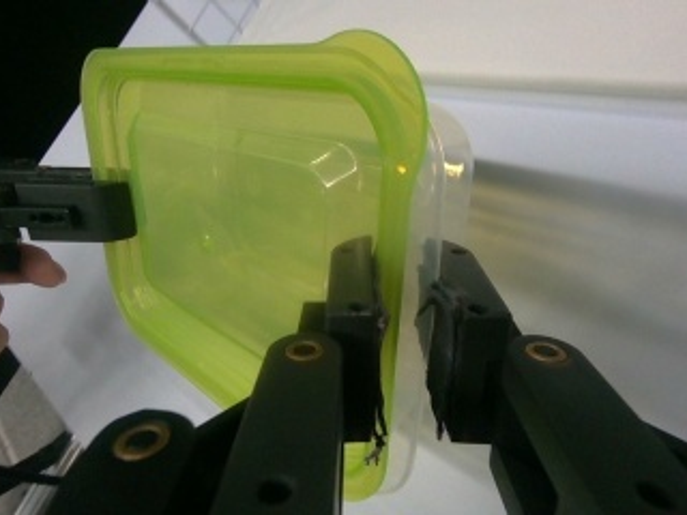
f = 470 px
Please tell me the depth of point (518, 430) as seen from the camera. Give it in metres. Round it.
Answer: 0.07 m.
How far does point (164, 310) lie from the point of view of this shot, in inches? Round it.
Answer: 8 in.
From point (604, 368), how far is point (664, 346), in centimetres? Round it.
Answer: 2 cm.
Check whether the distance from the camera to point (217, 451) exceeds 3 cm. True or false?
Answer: True.
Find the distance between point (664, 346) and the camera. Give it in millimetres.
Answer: 143 mm.
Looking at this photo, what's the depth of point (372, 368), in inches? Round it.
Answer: 3 in.
